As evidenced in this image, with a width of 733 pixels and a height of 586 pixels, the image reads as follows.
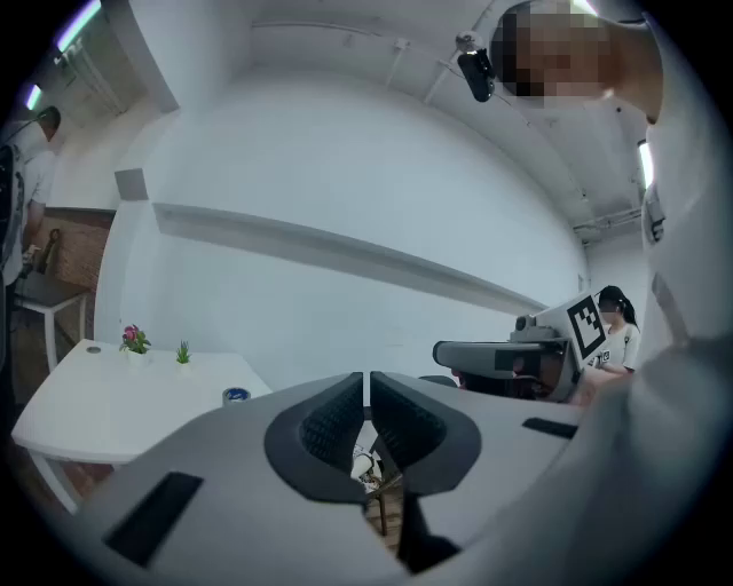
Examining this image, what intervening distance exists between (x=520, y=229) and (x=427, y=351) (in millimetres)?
1378

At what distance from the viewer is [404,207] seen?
0.91 metres

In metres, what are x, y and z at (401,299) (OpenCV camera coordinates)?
(0.221, 0.047, 1.055)

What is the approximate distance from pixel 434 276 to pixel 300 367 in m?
1.01

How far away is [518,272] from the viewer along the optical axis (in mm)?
1142

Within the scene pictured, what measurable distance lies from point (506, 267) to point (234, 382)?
5.842 feet

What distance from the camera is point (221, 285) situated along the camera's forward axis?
0.80 metres

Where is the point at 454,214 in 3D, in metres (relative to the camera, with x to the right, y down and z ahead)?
(0.575, -0.503, 1.000)

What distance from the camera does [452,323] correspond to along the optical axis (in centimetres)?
114.3

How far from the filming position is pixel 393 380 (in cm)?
9.8

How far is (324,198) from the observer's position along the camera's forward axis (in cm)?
80.9

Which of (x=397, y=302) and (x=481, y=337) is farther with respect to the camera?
(x=481, y=337)

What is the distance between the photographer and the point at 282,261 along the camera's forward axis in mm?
896

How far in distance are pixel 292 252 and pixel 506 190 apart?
6.156 ft

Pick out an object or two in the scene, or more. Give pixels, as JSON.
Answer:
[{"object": "table", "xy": [103, 406]}]

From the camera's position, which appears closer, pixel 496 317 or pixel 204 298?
pixel 204 298

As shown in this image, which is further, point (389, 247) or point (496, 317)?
point (496, 317)

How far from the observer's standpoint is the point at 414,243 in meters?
0.91
